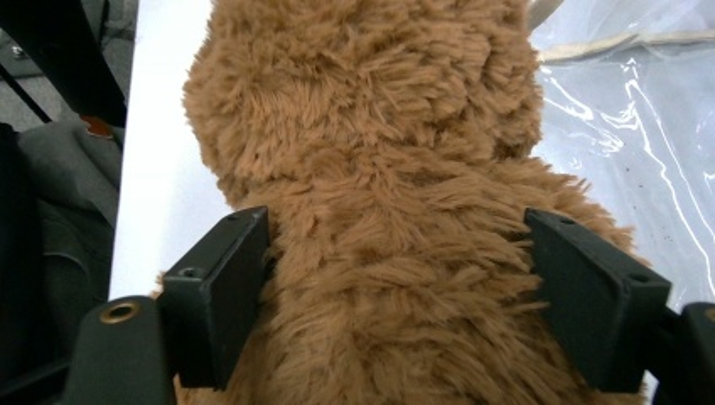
Depth order question: does the point at (693, 186) come after the point at (643, 301) going away from the camera? yes
Quick one: how much further out is the point at (29, 186) than the point at (199, 252)? Reply in plain English. 195 mm farther.
Given 900 mm, is the point at (85, 22) nearer the camera than that? yes
Work out how far the point at (226, 59) is from the camera's viewpoint. Reply in plain English. It's roughly 95 mm from the lens.
How far into the scene is the point at (471, 233), counting from the camera? Reply in plain English. About 83 mm from the camera.
Using depth, how far is the point at (693, 186) from the point at (226, 59)? Reply in plain English. I'd say 260 mm.
